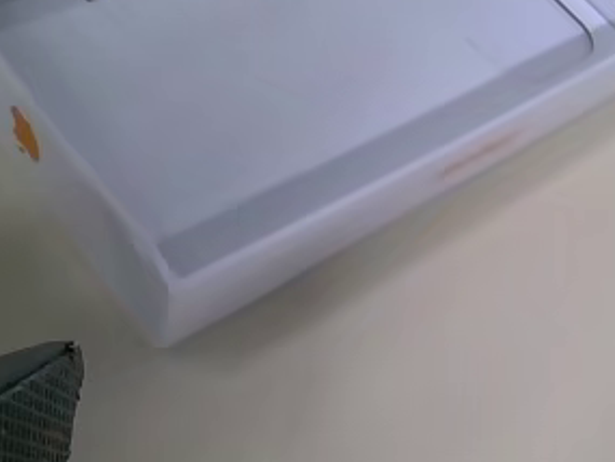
**The spot at (283, 385) is how far from the camera? Tell me briefly.**
Looks like 18 centimetres.

**Seen from the camera, which is farther off, the spot at (39, 417) or the spot at (268, 409)? Tell me briefly.**
The spot at (268, 409), I'd say.

**Which one is closer to the lens, the spot at (214, 281) or the spot at (219, 214), in this image? Answer in a sentence.**
The spot at (214, 281) is in front.

**How far does the camera sit from the spot at (171, 316)? Tell me briefly.**
Roughly 17 centimetres.

**Give me the range from the camera to the spot at (18, 357). Tell me briefly.**
9 centimetres, roughly.

**distance from the spot at (214, 281) to the spot at (268, 409)? Tell me briefly.**
About 3 centimetres, straight-line.

**Estimate the true distance between the spot at (283, 385) and the spot at (39, 417). Tell me briefly.**
Somewhere around 10 centimetres.

